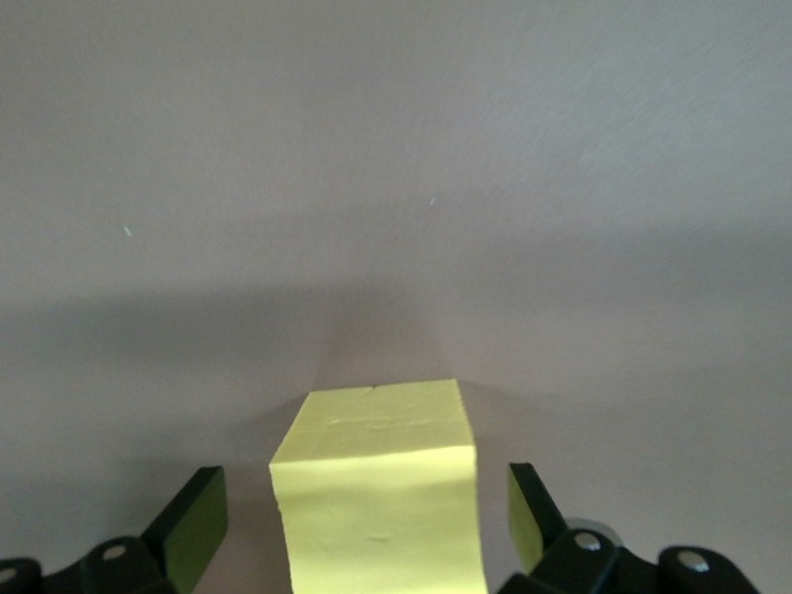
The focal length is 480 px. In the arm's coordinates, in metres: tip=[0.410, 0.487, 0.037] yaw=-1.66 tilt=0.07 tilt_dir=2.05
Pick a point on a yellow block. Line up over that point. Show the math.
Yellow block: at (378, 503)
Going straight down, the gripper lands at: (367, 473)
Gap right in the image ≈ 0.006 m
Gap up in the image ≈ 0.009 m (as if seen from straight overhead; perspective puts the point's pixel below the landing spot)
Image right, in the arm's axes = (cos(yaw), sin(yaw)) = (cos(-1.66), sin(-1.66)) = (-0.089, -0.996)
Image up, in the arm's axes = (-sin(yaw), cos(yaw)) = (0.996, -0.089)
Move = gap right · image right + gap up · image up = 0.006 · (-0.089, -0.996) + 0.009 · (0.996, -0.089) = (0.008, -0.007) m
New position = tip + move = (0.410, 0.487) + (0.008, -0.007) = (0.418, 0.480) m
Length of the move = √(0.008² + (-0.007)²) = 0.011 m
Lined up before moving (within 0.02 m)? 0.011 < 0.02, so yes
